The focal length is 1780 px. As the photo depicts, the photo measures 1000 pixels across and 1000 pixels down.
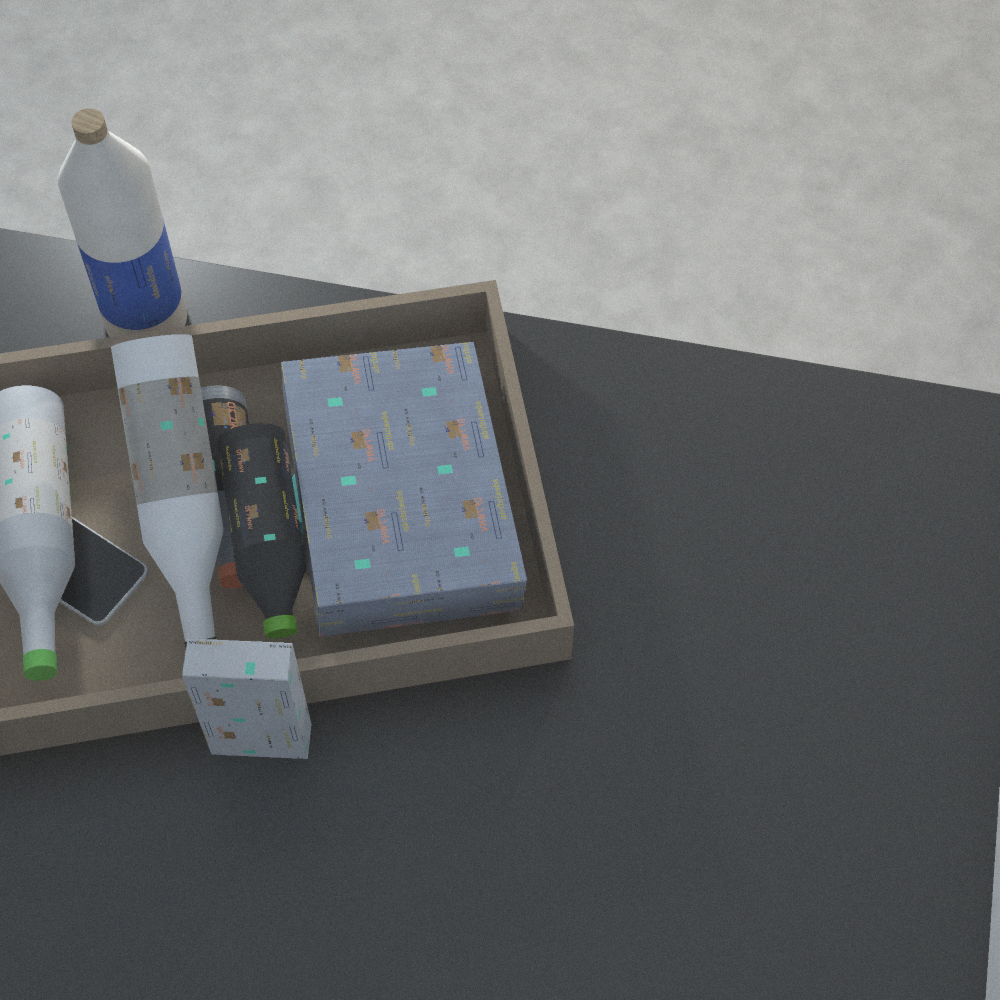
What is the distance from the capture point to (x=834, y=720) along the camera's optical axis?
5.514ft

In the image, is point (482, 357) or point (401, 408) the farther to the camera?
point (482, 357)

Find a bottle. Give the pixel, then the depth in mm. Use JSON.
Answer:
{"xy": [263, 521], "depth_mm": 1653}

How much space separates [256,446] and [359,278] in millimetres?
1353

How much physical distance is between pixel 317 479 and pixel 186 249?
1.426 meters

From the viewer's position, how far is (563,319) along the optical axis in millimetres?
2953

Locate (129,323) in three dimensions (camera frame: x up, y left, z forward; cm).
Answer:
(18.2, 38.2, 183.9)

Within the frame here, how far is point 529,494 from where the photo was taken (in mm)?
1728

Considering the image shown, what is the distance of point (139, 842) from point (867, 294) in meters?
1.777

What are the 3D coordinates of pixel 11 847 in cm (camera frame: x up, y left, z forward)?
(-31.5, 44.3, 161.8)

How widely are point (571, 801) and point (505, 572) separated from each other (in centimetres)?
21.9

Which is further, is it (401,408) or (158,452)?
(401,408)

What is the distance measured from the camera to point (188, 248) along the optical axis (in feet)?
9.917

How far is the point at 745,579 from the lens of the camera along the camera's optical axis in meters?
1.754

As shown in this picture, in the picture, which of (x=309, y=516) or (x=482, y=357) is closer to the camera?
(x=309, y=516)

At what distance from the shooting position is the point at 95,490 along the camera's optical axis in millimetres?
1798

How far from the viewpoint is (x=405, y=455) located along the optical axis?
5.657ft

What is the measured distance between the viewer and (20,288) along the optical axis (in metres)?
1.924
